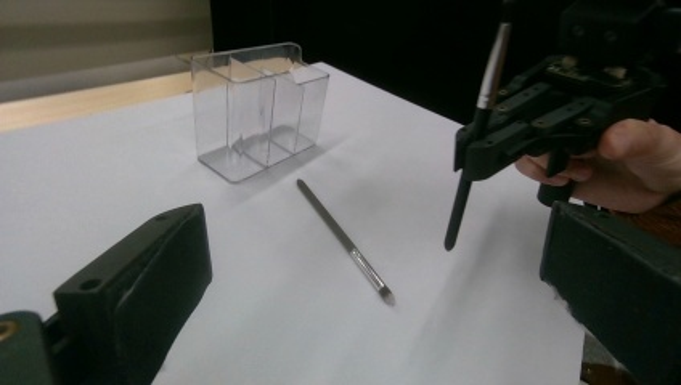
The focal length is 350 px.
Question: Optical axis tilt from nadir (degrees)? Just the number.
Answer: 53

